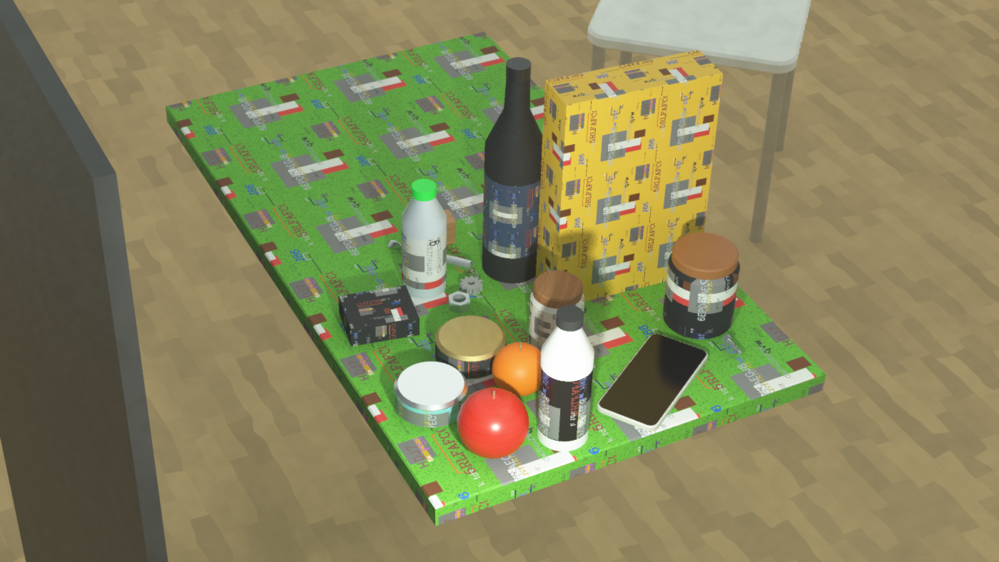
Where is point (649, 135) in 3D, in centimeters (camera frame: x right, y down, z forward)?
(17.9, -17.3, 206.1)

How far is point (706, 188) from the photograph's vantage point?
7.050ft

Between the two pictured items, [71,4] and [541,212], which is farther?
[71,4]

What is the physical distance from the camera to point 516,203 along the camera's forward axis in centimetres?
213.0

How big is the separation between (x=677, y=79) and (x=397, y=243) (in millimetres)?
446

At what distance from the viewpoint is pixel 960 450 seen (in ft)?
10.833

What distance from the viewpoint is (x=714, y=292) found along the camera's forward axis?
2.075 m

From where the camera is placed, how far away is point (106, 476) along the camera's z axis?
181.2 centimetres

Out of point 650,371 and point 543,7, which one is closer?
point 650,371

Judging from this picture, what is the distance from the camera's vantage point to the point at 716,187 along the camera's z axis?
398.3 cm

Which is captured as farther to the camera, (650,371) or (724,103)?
(724,103)

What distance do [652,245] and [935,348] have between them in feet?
5.090

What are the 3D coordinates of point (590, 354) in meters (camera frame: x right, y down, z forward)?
(0.100, 0.080, 1.899)

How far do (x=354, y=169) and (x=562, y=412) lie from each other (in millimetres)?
625

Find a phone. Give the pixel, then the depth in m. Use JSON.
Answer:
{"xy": [652, 382], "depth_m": 2.048}

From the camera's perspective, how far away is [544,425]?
6.407ft

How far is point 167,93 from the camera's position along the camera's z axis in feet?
13.925

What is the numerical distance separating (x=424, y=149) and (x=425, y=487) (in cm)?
67.7
